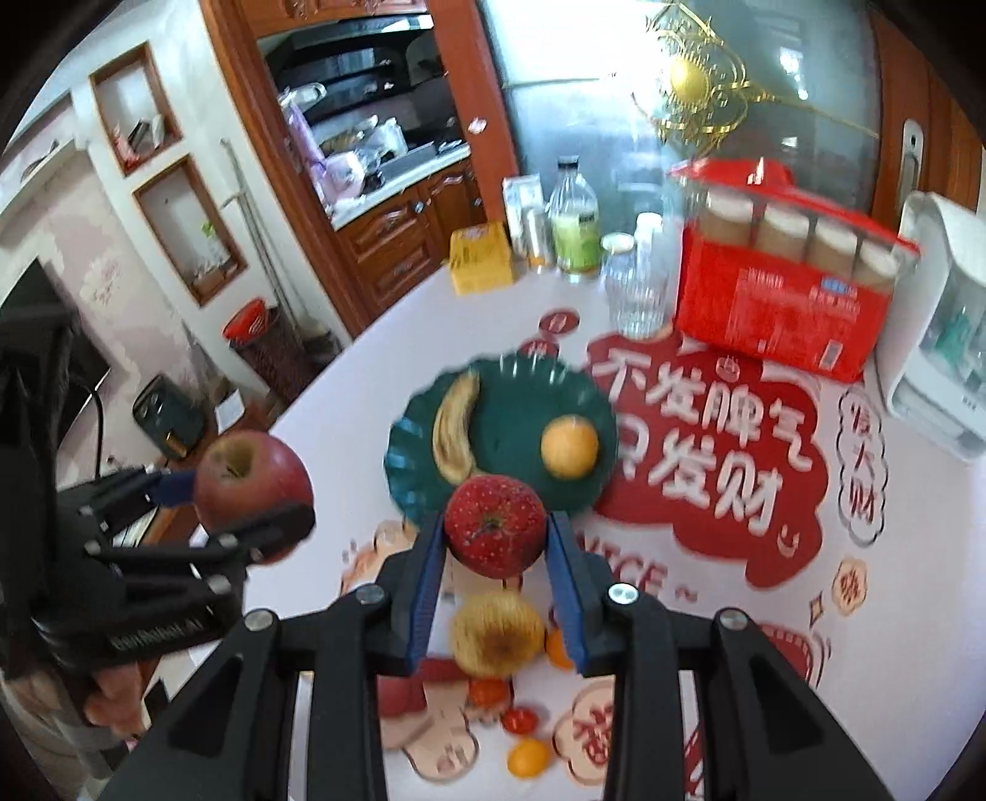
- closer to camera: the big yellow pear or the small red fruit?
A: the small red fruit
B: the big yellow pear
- A
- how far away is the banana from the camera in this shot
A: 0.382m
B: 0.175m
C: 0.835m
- A
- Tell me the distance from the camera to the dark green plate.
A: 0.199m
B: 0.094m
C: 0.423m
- C
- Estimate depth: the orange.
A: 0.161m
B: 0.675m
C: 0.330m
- C
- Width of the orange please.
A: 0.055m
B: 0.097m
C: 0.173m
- A
